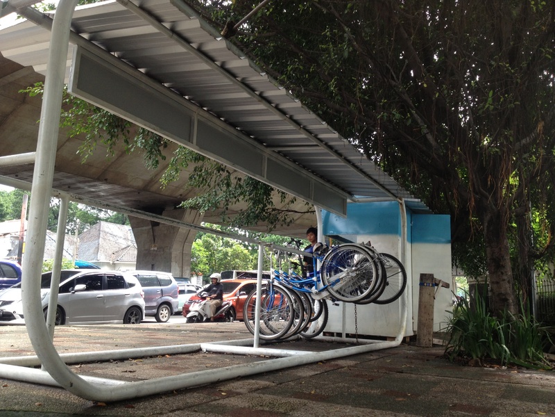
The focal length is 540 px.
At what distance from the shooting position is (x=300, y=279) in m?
8.16

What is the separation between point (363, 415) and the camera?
12.5 ft

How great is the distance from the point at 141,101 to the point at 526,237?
26.7 feet

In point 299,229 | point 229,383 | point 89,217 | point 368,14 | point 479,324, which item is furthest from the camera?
point 89,217

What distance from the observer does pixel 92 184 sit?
2112 cm

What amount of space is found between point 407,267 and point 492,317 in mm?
2854

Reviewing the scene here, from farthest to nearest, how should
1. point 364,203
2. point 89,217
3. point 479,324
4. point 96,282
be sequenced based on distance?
point 89,217, point 96,282, point 364,203, point 479,324

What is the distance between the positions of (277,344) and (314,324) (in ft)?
3.59

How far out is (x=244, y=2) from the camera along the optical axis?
8.81 meters

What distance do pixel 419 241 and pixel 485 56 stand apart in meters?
3.77

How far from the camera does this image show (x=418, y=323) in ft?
30.2

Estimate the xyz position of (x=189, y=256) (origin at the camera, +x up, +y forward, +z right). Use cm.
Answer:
(-271, 3077, -504)

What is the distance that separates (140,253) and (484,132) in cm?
2510

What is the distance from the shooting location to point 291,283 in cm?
812

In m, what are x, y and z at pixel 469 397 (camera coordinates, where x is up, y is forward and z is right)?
(-1.62, 4.62, 1.64)

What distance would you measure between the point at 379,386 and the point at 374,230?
17.6ft

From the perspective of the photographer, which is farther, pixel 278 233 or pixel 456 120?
pixel 278 233

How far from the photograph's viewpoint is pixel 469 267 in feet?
48.6

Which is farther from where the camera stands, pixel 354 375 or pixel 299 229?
pixel 299 229

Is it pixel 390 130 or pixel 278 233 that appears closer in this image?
pixel 390 130

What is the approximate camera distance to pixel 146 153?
37.1 feet

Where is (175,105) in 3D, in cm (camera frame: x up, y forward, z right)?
(105, 548, -104)

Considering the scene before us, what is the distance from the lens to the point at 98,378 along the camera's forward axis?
13.8ft
